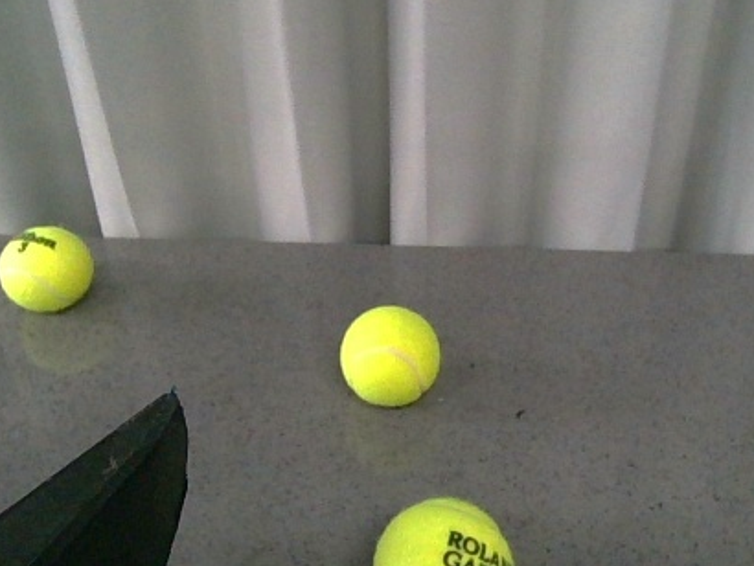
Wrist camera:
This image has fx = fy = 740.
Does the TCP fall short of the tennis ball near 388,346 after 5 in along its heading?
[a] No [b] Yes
b
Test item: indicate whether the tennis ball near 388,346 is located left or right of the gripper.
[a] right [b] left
b
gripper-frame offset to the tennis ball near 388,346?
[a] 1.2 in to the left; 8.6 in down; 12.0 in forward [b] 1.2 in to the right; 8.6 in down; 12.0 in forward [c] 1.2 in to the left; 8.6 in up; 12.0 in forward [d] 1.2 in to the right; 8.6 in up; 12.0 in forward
a
